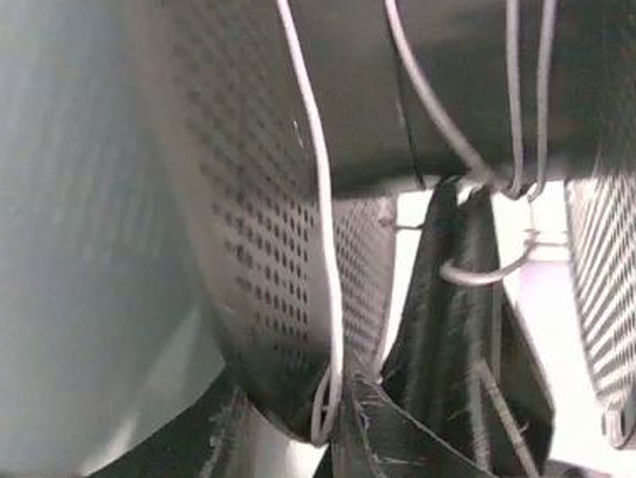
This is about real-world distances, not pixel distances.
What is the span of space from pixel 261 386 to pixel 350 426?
22mm

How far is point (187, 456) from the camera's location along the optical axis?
0.085 m

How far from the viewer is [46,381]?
119 millimetres

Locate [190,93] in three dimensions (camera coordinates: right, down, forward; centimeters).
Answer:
(-2.0, -2.3, 10.6)

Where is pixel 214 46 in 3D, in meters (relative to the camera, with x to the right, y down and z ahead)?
(-0.018, -0.033, 0.117)

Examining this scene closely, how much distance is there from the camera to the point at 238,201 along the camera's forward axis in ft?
0.392

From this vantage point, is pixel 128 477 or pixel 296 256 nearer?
pixel 128 477

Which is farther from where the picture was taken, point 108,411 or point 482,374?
point 482,374

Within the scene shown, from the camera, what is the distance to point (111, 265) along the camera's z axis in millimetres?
134

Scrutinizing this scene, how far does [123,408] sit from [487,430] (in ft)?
0.282

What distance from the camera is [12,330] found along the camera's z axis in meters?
0.111

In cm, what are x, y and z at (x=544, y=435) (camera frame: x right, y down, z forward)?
(6.6, 5.7, 19.0)

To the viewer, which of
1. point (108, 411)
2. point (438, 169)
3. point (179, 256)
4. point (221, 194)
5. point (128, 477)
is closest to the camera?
point (128, 477)

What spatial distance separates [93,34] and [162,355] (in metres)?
0.070

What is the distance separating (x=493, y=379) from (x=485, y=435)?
14 mm

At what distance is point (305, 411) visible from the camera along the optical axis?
14.3 cm

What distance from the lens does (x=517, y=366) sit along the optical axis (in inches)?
7.28

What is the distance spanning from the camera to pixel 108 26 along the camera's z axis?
0.130 metres

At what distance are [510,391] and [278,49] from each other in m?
0.112

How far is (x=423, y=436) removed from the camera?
0.310ft

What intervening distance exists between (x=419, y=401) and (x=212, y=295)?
7.9 centimetres

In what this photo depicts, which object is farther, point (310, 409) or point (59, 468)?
point (310, 409)

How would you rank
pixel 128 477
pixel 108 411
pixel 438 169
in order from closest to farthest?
pixel 128 477
pixel 108 411
pixel 438 169
